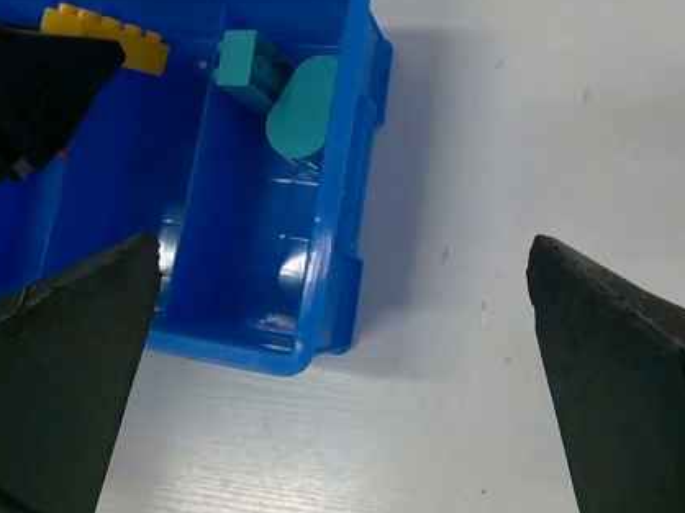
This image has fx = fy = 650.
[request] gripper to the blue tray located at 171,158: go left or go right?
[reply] Left.
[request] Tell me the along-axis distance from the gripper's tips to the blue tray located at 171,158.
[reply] 19.2 centimetres.
